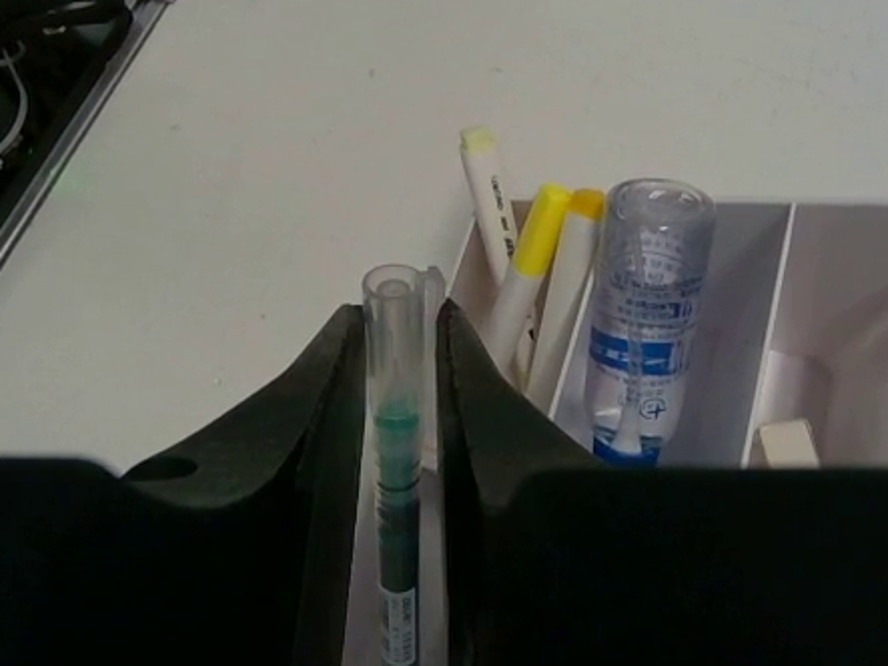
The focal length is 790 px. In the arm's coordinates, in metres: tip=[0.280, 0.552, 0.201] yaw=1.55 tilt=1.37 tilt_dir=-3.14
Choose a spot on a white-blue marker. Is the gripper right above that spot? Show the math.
White-blue marker: at (648, 317)
Going straight down, the gripper lands at: (404, 325)
Error right in the image: about 0.059 m
Error up in the image: about 0.032 m
Image right, in the arm's axes = (cos(yaw), sin(yaw)) = (cos(1.55), sin(1.55)) = (0.021, 1.000)
Image up, in the arm's axes = (-sin(yaw), cos(yaw)) = (-1.000, 0.021)
Move = error right * image right + error up * image up = 0.059 * (0.021, 1.000) + 0.032 * (-1.000, 0.021) = (-0.031, 0.060) m
Goal = tip + move = (0.280, 0.552) + (-0.031, 0.060) = (0.249, 0.612) m
Length of the move = sqrt((-0.031)^2 + 0.060^2) = 0.068 m
Lined up (within 0.02 m)? 0.068 >= 0.02, so no
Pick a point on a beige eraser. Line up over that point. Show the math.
Beige eraser: at (788, 442)
Going straight down, the gripper lands at: (404, 325)
Error right in the image: about 0.105 m
Error up in the image: about 0.002 m
Image right, in the arm's axes = (cos(yaw), sin(yaw)) = (cos(1.55), sin(1.55)) = (0.021, 1.000)
Image up, in the arm's axes = (-sin(yaw), cos(yaw)) = (-1.000, 0.021)
Move = error right * image right + error up * image up = 0.105 * (0.021, 1.000) + 0.002 * (-1.000, 0.021) = (0.000, 0.105) m
Goal = tip + move = (0.280, 0.552) + (0.000, 0.105) = (0.280, 0.657) m
Length of the move = sqrt(0.000^2 + 0.105^2) = 0.105 m
Already lined up (within 0.02 m)? 0.105 >= 0.02, so no
